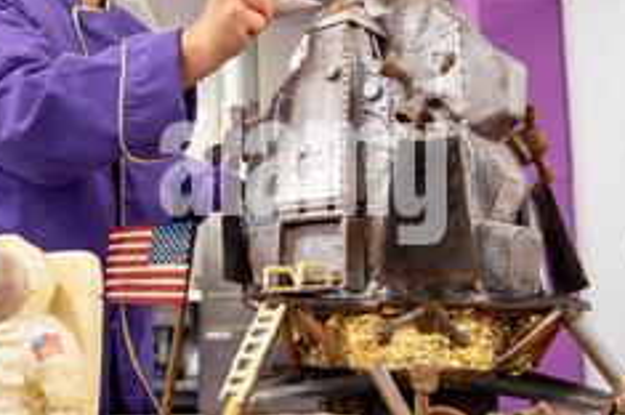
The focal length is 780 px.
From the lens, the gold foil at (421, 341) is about 92.3 centimeters away.
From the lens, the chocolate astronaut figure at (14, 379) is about 70.8 centimeters away.
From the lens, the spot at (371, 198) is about 97.8 centimeters away.
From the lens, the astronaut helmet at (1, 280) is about 71.7 centimeters away.
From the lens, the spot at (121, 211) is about 112.2 centimeters away.
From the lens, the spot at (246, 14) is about 81.4 centimeters away.
